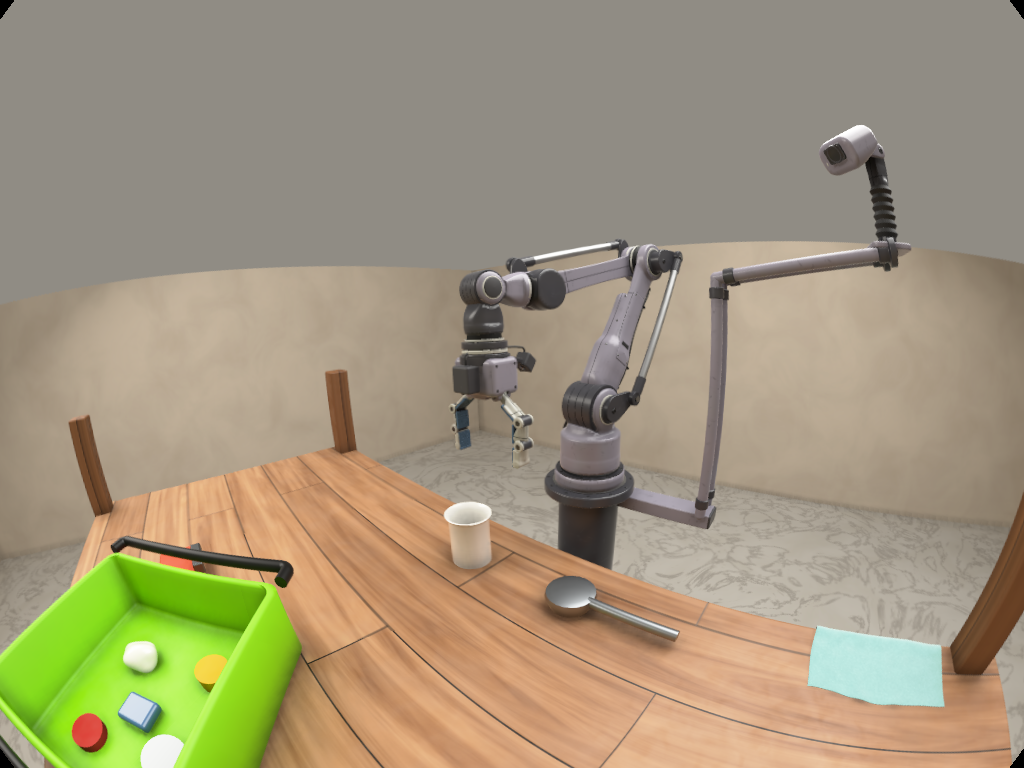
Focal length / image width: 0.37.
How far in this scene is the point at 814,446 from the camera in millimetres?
1894

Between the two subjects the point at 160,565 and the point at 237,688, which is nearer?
the point at 237,688

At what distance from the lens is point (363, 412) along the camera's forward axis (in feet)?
9.952

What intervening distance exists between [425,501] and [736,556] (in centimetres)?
168.0

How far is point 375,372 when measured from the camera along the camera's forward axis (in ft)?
10.132

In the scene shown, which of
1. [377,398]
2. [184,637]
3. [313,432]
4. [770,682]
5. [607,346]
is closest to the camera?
[770,682]

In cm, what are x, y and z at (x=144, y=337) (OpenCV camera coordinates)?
(-243.8, -30.9, 165.7)

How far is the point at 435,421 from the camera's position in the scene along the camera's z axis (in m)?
3.616

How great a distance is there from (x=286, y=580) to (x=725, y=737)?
0.523 meters

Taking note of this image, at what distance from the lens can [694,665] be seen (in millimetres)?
330

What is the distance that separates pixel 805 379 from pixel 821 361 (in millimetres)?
160

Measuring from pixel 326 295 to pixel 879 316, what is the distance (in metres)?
3.873

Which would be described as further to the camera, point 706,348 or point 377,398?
point 377,398

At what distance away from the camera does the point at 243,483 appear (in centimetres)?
85.7

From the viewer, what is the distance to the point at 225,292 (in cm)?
207.8

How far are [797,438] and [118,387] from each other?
4.502 m

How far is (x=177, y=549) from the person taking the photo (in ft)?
1.177

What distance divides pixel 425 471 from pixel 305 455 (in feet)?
6.355

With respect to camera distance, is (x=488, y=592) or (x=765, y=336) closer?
(x=488, y=592)

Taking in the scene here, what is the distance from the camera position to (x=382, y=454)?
3.201 metres

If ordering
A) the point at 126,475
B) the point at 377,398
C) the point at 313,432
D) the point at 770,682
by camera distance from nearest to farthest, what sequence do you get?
the point at 770,682 → the point at 126,475 → the point at 313,432 → the point at 377,398

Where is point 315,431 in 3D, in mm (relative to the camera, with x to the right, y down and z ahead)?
(-1560, 377, 2718)

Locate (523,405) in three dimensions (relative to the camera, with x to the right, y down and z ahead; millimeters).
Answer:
(109, 204, 3592)
